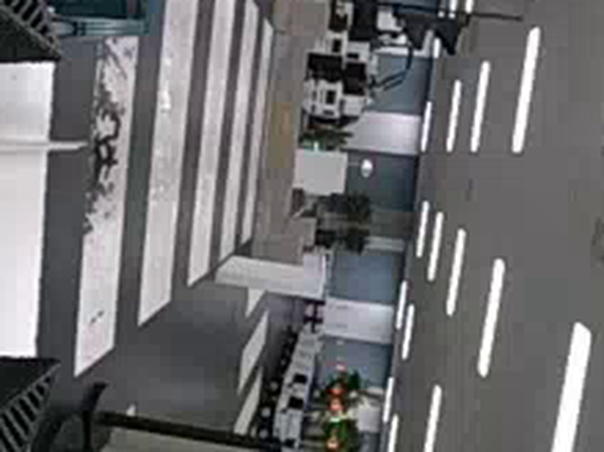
1. farther from camera: point <67, 431> or point <139, 97>?
Point <139, 97>.
2. Tell which is farther away: point <59, 103> or point <365, 92>.
Point <365, 92>.
3. Point <285, 158> or point <222, 183>, farther from camera?
Point <285, 158>.
4. If I'm looking through this camera, how far away is point <274, 442>? (Unit: m)
Roughly 2.79 metres.
5. Determine the distance from point <67, 431> to point <274, 442>. (Unit: m)
Roughly 0.92 metres.
